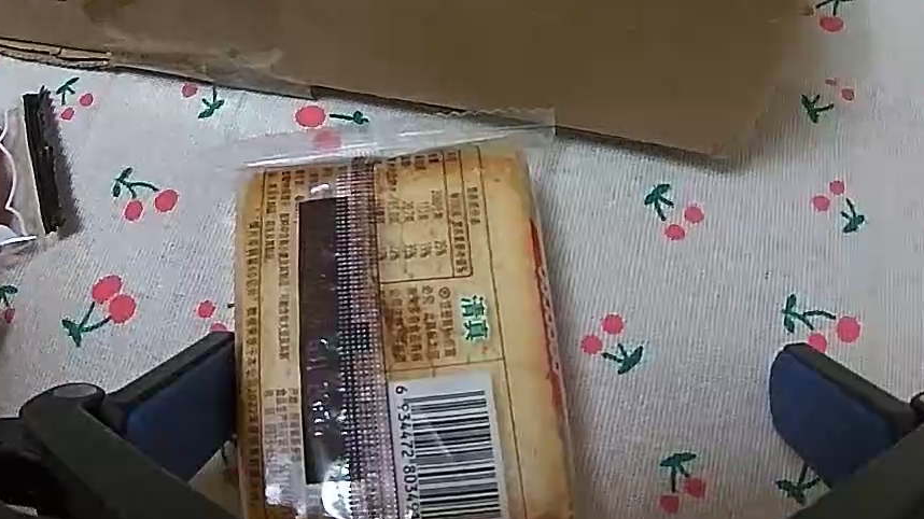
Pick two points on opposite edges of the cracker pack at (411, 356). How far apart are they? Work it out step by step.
Physical span ≈ 5.5 cm
Opposite edges: (238, 370), (556, 346)
Span in pixels = √((556 − 238)² + (370 − 346)²) = 319 px
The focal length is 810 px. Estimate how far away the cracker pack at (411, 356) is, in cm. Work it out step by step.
Distance = focal length × physical span ÷ span in pixels = 810 × 5.5 ÷ 319 = 14.0 cm
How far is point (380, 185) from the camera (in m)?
0.14
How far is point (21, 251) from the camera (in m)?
0.16
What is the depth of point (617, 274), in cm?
16.3
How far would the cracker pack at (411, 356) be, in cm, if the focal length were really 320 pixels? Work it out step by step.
Distance = focal length × physical span ÷ span in pixels = 320 × 5.5 ÷ 319 = 5.5 cm
